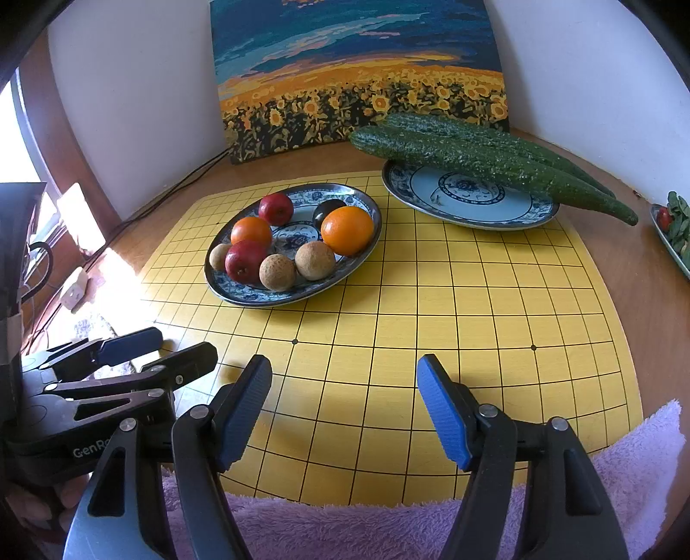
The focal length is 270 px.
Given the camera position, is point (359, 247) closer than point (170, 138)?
Yes

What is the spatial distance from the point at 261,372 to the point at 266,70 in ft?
1.528

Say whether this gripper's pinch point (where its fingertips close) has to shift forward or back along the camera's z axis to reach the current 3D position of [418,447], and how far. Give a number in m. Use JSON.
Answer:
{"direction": "back", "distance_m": 0.025}

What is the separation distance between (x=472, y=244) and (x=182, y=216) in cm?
37.1

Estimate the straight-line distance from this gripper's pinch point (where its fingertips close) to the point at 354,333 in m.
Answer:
0.026

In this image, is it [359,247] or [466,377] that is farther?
[359,247]

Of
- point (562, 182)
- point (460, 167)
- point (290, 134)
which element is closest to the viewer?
point (562, 182)

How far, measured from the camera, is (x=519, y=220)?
178 millimetres

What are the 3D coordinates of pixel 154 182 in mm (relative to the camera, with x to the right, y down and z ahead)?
(-409, -227, 424)

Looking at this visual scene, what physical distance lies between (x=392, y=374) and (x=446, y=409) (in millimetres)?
56

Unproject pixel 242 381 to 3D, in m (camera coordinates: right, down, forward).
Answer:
(-0.037, 0.033, 0.086)

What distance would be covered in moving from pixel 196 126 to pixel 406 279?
52.8cm

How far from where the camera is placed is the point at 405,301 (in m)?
0.160

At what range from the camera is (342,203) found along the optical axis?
0.197 metres

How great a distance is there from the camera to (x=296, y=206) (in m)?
0.247

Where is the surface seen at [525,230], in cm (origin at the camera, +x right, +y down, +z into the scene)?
(15.1, -4.9, 18.2)

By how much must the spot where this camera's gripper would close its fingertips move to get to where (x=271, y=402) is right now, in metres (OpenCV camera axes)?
(-0.042, 0.026, 0.003)

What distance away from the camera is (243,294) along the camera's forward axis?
17.7 cm

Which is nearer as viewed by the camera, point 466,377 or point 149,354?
point 466,377

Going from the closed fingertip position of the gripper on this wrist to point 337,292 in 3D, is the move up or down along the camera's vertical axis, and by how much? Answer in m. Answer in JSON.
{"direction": "up", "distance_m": 0.034}

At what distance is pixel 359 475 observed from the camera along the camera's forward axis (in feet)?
0.330

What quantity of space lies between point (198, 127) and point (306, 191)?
15.21 inches

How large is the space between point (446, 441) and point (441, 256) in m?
0.134

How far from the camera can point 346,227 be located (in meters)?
0.164

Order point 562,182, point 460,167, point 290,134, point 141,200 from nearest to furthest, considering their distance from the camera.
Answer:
point 562,182 < point 460,167 < point 290,134 < point 141,200

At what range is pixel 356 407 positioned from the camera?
0.123m

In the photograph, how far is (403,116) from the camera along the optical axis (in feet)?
0.821
